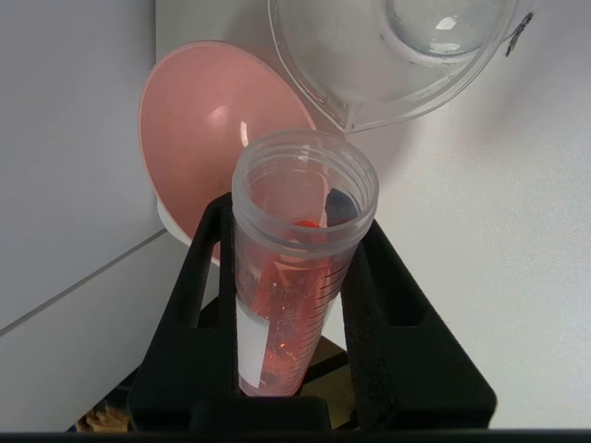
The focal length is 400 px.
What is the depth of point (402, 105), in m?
0.239
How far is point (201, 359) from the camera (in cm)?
7.2
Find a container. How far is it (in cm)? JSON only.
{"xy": [303, 254], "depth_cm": 9.3}
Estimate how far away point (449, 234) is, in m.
0.259
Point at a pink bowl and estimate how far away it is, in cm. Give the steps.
Pixel: (218, 100)
Opposite edges: (148, 173), (268, 67)
Apparent span = √((268 − 148)² + (173 − 67)²) = 160 px
Real span ≈ 11.3 cm
Depth = focal length × real span / apparent span = 400 × 11.3 / 160 = 28.2 cm
